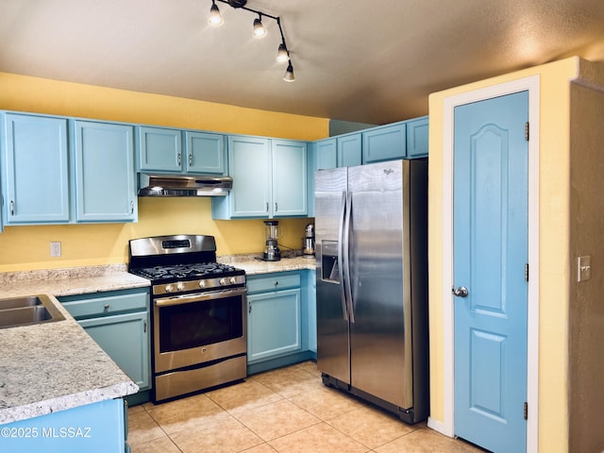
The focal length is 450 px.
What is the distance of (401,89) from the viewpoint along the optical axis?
3.88 metres

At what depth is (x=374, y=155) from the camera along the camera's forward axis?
3816mm

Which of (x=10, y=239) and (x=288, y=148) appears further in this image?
(x=288, y=148)

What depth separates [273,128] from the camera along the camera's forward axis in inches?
184

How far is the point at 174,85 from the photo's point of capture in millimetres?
3635

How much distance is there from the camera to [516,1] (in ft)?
7.55

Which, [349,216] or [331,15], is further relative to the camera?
[349,216]

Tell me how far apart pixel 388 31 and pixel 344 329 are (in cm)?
203

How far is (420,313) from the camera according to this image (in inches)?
118

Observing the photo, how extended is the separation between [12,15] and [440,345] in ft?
9.92

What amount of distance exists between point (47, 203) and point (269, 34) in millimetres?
1892

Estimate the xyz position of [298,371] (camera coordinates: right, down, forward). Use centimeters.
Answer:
(-3, 127, 398)

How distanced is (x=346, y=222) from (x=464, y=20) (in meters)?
1.43

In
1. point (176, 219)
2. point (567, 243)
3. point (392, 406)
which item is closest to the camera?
point (567, 243)

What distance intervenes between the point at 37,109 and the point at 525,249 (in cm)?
344

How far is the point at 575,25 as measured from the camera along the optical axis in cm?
259

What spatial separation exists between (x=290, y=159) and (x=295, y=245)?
99 centimetres

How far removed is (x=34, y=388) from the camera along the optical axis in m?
1.36

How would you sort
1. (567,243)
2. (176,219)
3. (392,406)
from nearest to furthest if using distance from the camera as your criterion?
1. (567,243)
2. (392,406)
3. (176,219)

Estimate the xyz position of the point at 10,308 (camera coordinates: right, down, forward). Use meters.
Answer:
(-1.71, 0.48, 2.66)

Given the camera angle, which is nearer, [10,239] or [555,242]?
[555,242]

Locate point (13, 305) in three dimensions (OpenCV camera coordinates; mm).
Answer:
(-1705, 466, 2684)

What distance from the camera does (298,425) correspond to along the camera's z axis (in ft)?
9.80
